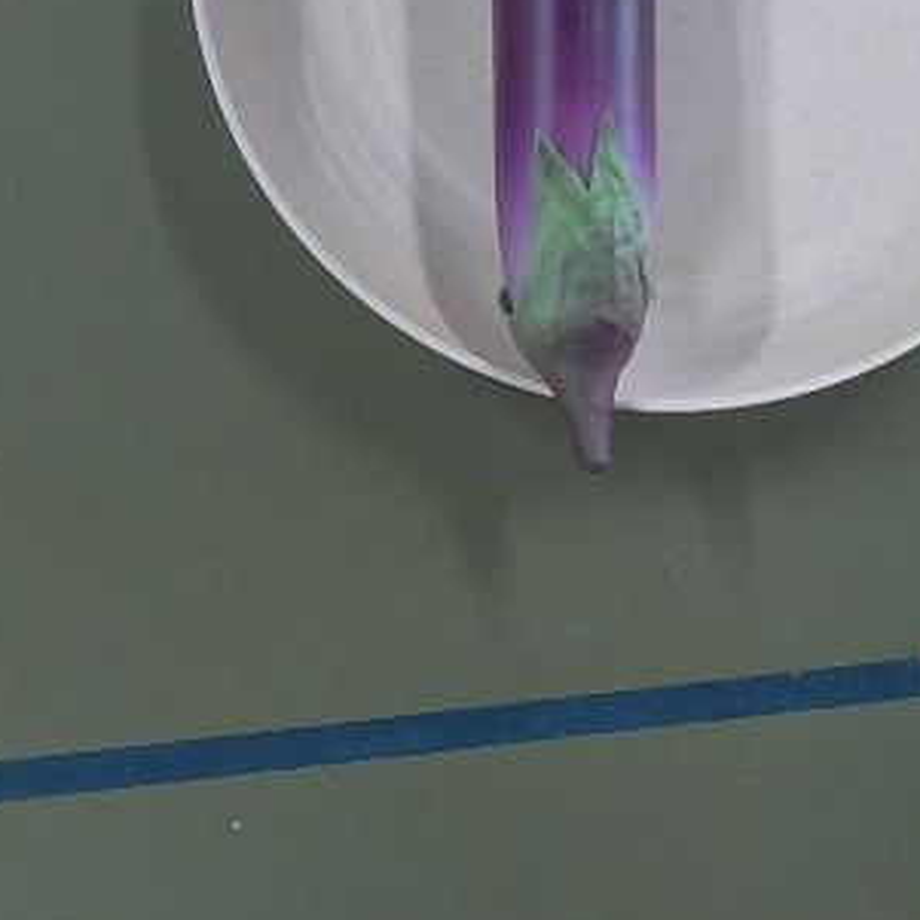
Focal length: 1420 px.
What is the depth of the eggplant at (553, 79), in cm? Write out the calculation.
Actual size ~ 3.8 cm
Endpoints: (493, 79), (655, 79)
Apparent size = 655 - 493 = 162 px
Depth = focal length * actual size / apparent size = 1420 * 3.8 / 162 = 33.3 cm
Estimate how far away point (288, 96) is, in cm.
34.9
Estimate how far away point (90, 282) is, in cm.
36.2
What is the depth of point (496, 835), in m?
0.357
